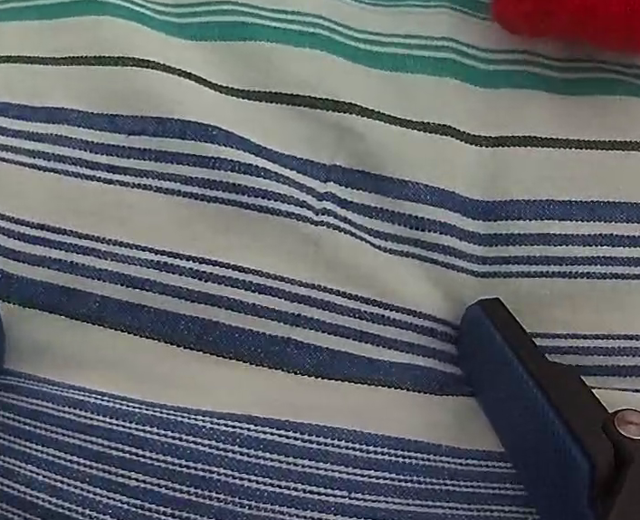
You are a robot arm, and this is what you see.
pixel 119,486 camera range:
0.083 meters
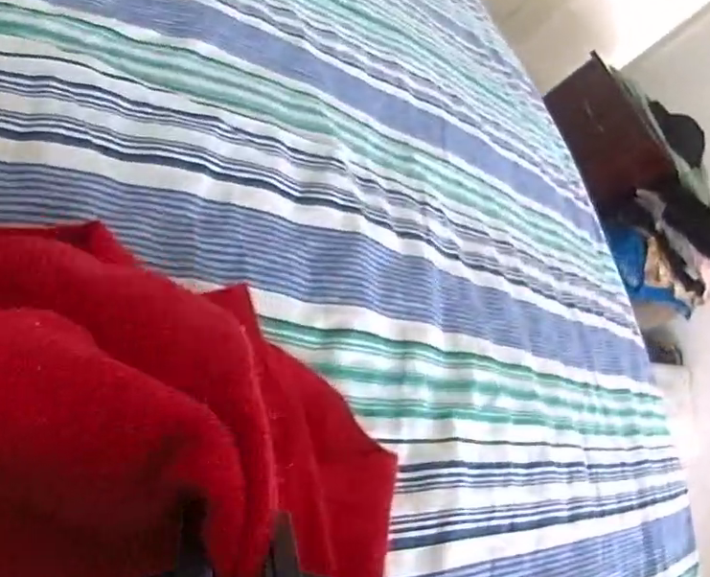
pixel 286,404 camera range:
0.262 meters
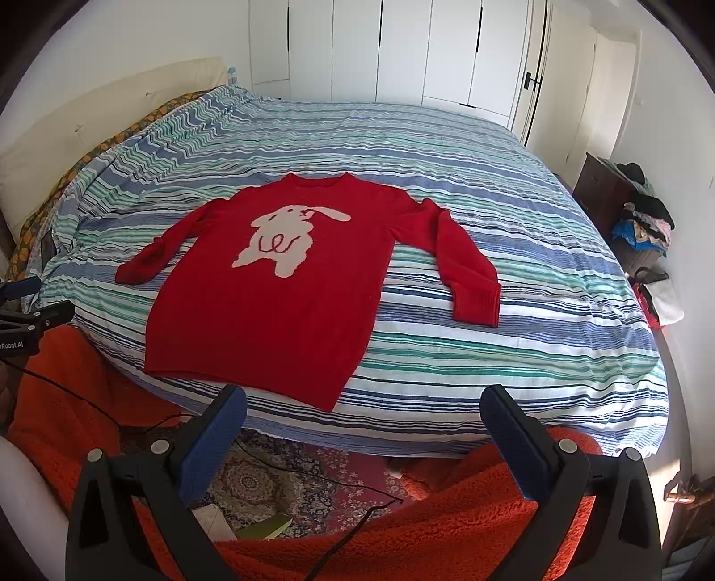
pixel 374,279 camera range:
0.371 meters
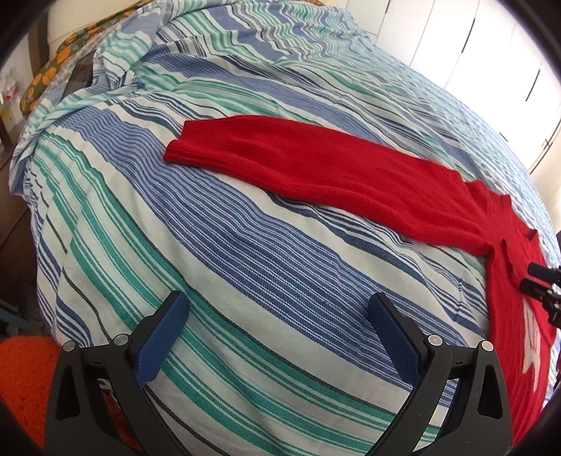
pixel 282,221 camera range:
0.131 meters
